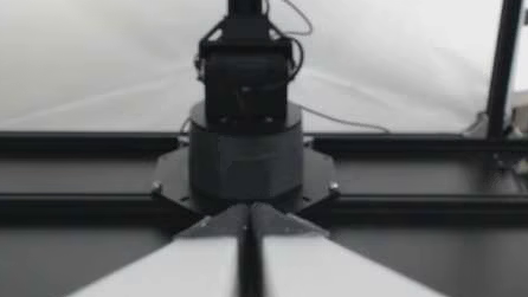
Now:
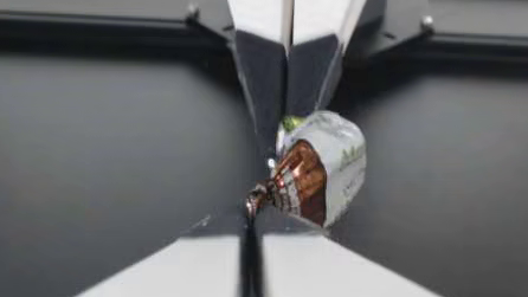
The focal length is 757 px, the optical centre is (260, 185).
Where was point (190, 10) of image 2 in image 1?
[154, 185]
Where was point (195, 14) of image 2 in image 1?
[159, 189]
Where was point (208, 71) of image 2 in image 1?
[171, 232]
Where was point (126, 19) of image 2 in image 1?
[105, 195]
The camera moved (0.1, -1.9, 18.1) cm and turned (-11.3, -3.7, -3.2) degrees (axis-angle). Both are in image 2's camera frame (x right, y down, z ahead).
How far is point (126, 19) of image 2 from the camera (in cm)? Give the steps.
Same point in image 1: (105, 195)
Lens distortion: small
Corrected for the turn = (105, 195) rotated by (11.3, 3.7, 3.2) degrees = (157, 37)
Disparity in x = 157 − 126 = 31 px
Pixels from centre = 157 − 260 = -103 px
Depth = (focal length × move right − pixels from centre × move ahead) / disparity = (757 × 0.1 − (-103) × 18.1) / 31 = (75.7 − (-1864.3)) / 31 = 1940 / 31 = 62.6 cm
